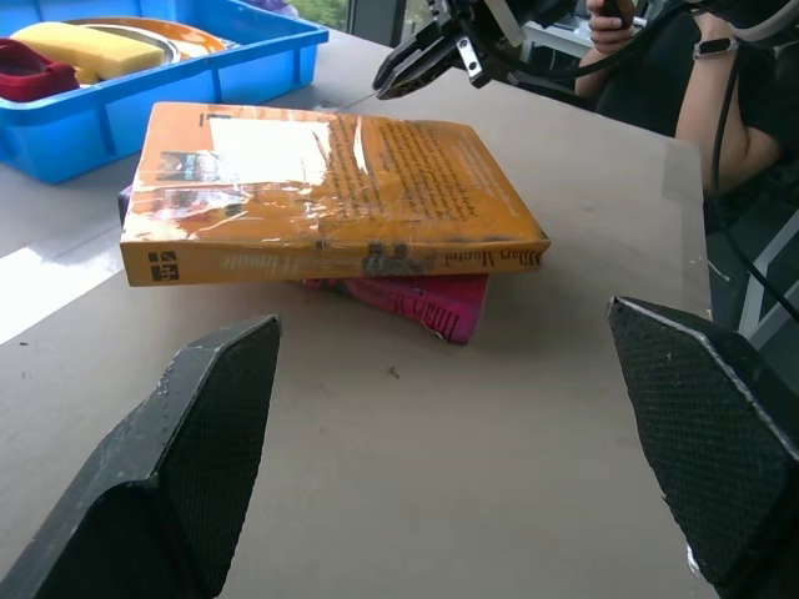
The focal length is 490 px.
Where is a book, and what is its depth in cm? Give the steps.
Position in the image: (325, 194)
Edges: (131, 195), (509, 181)
Size in the image = sqrt((509 - 131)^2 + (195 - 181)^2) = 378 px
Actual size: about 20.5 cm
Distance = focal length * actual size / size in the image = 490 * 20.5 / 378 = 26.6 cm
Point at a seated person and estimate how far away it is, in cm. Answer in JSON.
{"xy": [699, 61], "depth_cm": 79.2}
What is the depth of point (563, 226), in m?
0.353
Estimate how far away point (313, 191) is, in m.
0.253
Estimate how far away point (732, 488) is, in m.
0.065
